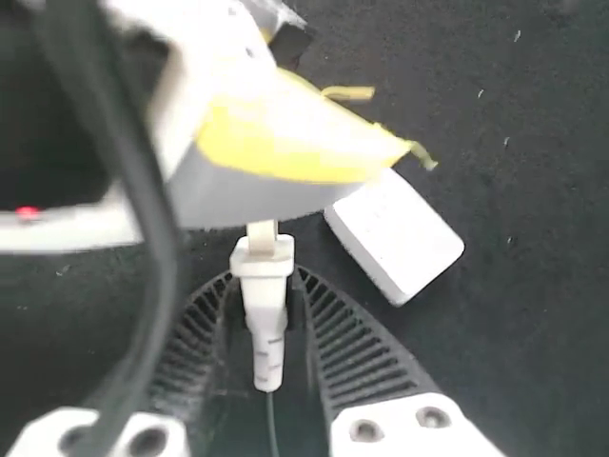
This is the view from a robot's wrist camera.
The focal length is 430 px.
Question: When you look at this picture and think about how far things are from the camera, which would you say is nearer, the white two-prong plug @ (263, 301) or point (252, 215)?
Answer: Point (252, 215).

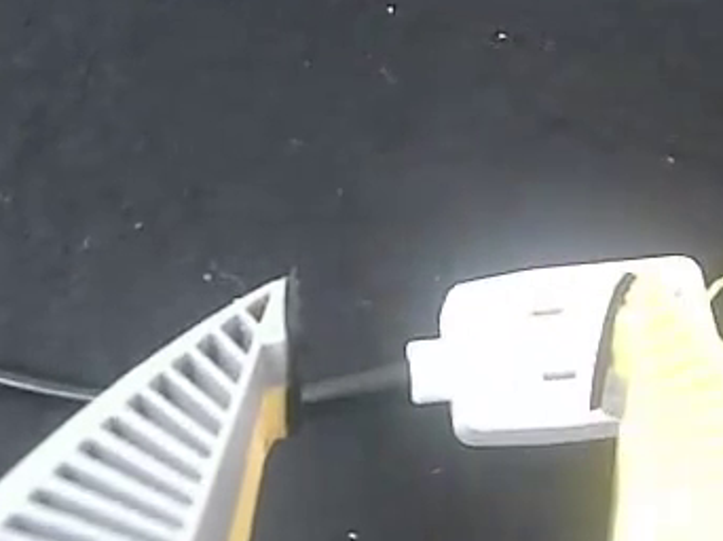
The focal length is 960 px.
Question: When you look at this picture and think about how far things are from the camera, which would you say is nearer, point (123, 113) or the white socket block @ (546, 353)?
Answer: The white socket block @ (546, 353).

